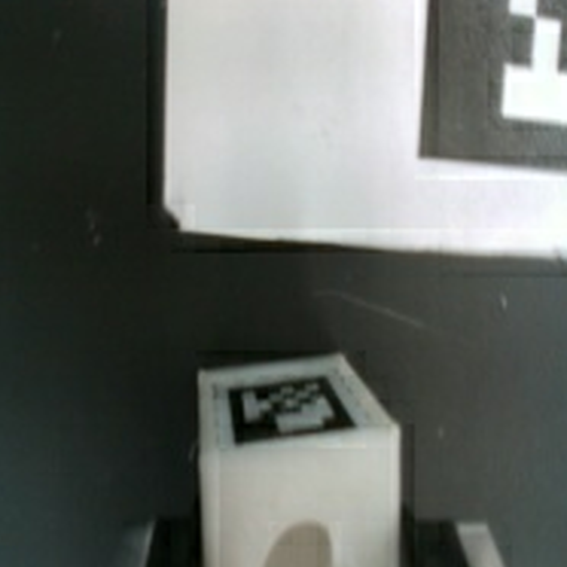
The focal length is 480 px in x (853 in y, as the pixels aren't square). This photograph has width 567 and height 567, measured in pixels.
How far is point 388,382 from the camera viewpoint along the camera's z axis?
0.343ft

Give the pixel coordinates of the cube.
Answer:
(300, 449)

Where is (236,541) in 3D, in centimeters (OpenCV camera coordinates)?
(-0.7, 2.0, 6.7)

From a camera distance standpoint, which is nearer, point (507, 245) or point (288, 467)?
point (288, 467)

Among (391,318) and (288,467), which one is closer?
(288,467)

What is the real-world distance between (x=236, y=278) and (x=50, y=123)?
0.038m

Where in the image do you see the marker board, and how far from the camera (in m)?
(309, 99), 0.097 m

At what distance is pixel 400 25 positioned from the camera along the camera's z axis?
0.099 m

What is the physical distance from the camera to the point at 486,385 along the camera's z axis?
109 millimetres

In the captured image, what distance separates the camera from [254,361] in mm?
99

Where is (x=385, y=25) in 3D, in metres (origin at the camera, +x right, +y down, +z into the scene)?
(0.021, -0.029, 0.098)

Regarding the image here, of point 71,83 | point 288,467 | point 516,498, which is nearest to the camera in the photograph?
point 288,467

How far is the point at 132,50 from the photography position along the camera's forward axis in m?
0.091

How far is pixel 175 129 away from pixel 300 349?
3.5cm

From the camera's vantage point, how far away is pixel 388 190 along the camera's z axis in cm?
10.1

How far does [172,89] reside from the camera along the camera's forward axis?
9.2cm

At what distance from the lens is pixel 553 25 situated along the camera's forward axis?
0.104 metres
